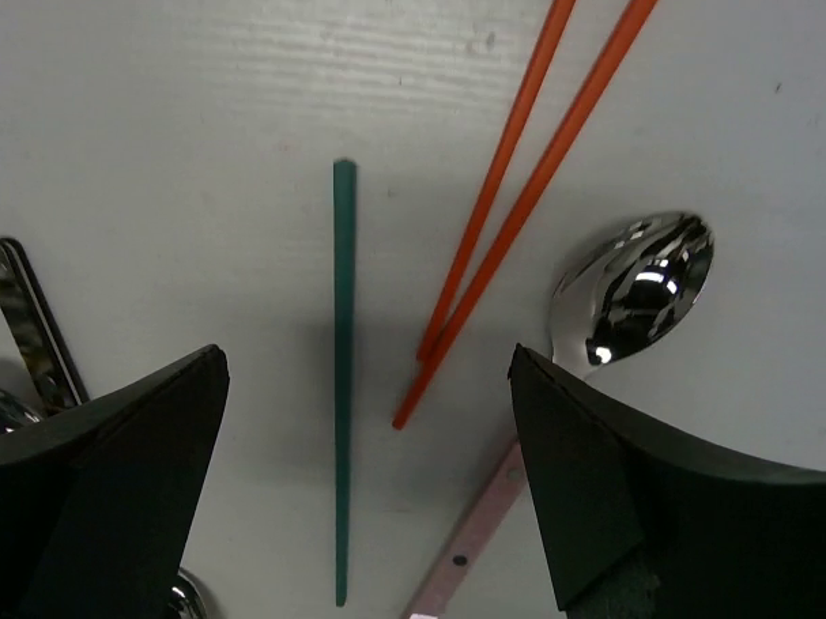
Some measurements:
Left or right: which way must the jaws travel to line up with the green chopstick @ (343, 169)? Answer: Left.
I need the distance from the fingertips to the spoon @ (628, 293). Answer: 3.3 in.
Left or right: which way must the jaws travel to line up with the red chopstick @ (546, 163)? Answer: Right.
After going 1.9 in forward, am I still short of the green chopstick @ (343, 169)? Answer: Yes.
